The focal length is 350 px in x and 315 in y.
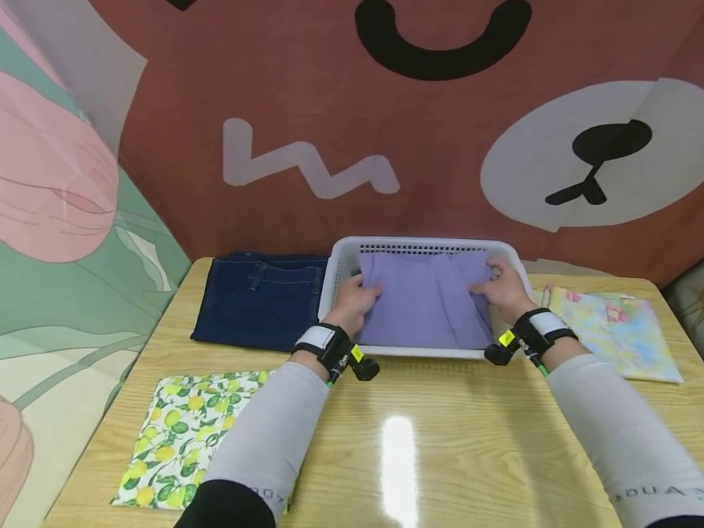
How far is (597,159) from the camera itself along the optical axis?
0.48 m

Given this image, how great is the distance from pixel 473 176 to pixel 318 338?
14.16 inches

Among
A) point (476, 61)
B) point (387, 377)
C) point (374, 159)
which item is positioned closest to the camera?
point (476, 61)

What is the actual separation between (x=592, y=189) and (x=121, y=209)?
29.66 inches

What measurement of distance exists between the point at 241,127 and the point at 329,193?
6.53 inches

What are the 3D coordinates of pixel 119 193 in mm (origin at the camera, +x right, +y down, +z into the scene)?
(-366, -125, 577)

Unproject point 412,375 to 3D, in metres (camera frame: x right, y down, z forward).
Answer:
(0.104, 0.212, 0.586)

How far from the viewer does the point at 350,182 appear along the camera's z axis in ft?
1.84

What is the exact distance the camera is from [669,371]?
54.1cm

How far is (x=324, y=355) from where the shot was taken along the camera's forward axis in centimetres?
42.8

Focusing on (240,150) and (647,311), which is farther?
(647,311)

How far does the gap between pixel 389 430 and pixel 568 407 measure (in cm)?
26.8

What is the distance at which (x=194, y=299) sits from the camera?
0.72 meters

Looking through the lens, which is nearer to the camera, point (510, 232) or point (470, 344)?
point (470, 344)

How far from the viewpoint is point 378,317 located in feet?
1.88

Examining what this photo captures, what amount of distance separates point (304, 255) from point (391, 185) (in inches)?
11.70

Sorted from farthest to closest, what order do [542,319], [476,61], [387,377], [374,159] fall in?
1. [387,377]
2. [374,159]
3. [542,319]
4. [476,61]

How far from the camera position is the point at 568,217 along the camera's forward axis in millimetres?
570

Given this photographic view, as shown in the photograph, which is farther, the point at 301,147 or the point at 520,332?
the point at 301,147

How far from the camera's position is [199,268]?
76.9 centimetres

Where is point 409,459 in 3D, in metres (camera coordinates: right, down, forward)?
(0.085, 0.318, 0.501)

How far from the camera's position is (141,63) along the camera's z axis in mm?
448

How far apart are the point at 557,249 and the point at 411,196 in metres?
0.32
